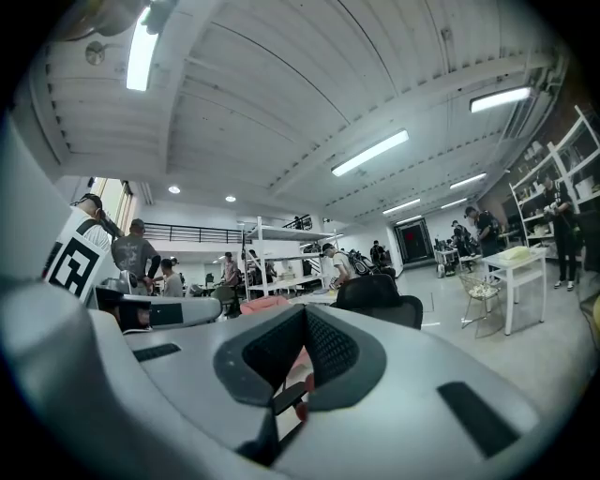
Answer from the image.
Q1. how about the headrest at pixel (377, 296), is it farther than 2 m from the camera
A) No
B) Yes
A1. A)

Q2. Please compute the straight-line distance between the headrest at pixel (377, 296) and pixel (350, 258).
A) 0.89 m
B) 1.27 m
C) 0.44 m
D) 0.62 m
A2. B)

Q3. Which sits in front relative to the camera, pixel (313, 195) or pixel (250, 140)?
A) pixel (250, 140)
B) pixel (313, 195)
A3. A)

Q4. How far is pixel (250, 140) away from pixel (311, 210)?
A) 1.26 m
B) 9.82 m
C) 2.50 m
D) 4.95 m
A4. C)

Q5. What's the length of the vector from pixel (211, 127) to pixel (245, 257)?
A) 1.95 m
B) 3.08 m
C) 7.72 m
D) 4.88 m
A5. A)

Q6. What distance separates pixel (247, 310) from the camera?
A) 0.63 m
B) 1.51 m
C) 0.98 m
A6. B)

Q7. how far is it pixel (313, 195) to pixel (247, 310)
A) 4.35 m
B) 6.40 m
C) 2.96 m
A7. C)

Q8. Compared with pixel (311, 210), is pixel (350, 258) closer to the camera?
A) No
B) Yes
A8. B)

